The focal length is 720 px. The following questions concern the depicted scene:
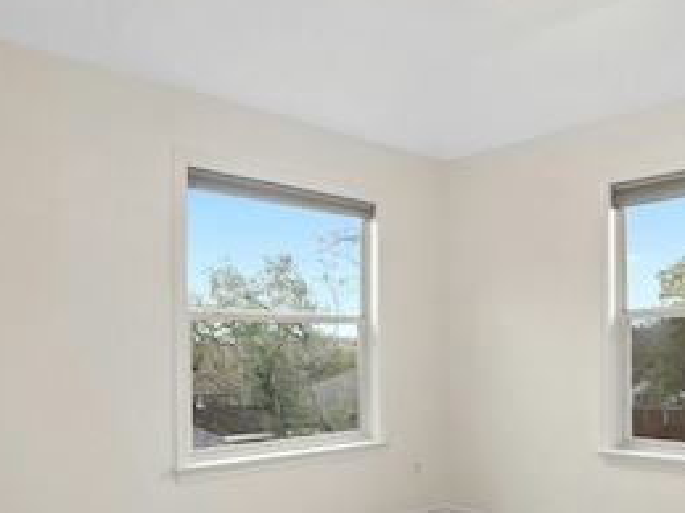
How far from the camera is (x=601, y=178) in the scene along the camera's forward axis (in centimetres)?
407

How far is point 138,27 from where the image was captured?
3.60 meters

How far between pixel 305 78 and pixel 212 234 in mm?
953

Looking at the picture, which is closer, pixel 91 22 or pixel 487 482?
pixel 91 22

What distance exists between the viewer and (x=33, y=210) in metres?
3.51

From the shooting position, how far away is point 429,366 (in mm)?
4852

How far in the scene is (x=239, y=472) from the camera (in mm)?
3928

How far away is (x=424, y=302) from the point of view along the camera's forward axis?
4886 millimetres

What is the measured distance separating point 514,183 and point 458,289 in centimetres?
81

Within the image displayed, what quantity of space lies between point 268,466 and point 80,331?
120 centimetres

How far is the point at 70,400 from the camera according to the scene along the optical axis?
11.4 ft

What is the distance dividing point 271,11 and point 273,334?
171 centimetres

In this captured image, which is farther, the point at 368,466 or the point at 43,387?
the point at 368,466

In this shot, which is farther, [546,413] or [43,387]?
[546,413]

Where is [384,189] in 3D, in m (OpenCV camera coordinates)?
(0.31, -0.41, 4.77)

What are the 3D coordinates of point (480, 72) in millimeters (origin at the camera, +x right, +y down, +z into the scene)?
(785, -991, 4076)

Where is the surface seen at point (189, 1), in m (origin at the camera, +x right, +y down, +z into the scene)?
(-0.60, -1.06, 3.50)

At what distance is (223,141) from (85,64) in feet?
2.29

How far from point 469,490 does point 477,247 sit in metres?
1.64

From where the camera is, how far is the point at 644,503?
3607mm

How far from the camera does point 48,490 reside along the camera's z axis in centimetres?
338
